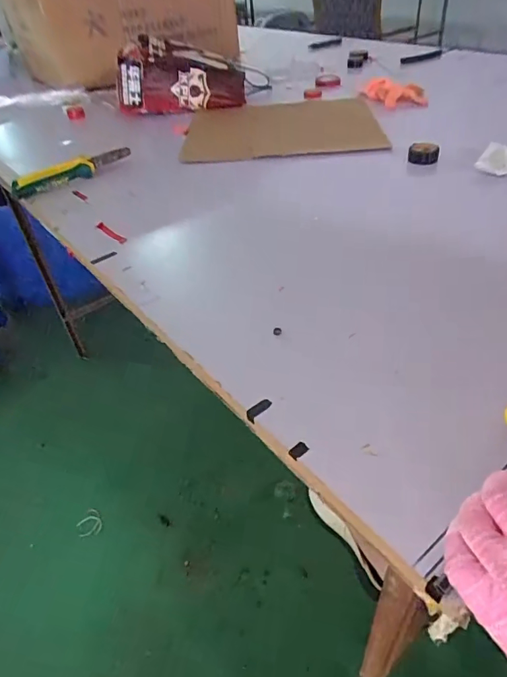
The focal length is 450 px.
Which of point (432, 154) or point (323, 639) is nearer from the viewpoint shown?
point (432, 154)

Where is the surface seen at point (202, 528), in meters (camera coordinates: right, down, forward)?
(-0.116, 0.431, 1.026)

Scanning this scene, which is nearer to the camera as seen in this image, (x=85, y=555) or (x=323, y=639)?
(x=323, y=639)

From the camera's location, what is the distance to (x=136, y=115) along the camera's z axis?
1049 mm

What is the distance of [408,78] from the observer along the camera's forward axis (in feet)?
4.013

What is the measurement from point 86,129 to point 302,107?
52.6cm

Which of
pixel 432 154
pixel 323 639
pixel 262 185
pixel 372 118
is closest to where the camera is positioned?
pixel 432 154

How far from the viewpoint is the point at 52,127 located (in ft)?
3.675

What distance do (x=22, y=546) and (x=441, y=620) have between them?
1.088 m

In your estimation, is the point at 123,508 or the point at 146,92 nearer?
the point at 146,92

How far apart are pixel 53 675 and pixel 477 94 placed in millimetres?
1565

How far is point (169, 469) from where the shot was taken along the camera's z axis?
3.783ft

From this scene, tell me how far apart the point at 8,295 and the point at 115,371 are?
20.02 inches

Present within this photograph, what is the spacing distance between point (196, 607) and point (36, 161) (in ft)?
3.570

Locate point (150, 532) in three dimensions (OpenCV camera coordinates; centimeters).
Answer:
(-24.0, 45.4, 106.1)

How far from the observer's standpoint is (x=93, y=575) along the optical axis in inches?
41.36

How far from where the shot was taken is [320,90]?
3.597 feet

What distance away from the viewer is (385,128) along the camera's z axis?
39.52 inches

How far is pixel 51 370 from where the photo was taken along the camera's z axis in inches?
57.33

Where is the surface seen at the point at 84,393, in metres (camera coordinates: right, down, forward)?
(-0.508, 0.165, 1.369)

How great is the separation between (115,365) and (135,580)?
1.920 ft

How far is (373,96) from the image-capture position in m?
1.010

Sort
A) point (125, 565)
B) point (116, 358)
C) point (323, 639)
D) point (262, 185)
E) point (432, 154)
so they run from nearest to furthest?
point (432, 154), point (262, 185), point (323, 639), point (125, 565), point (116, 358)
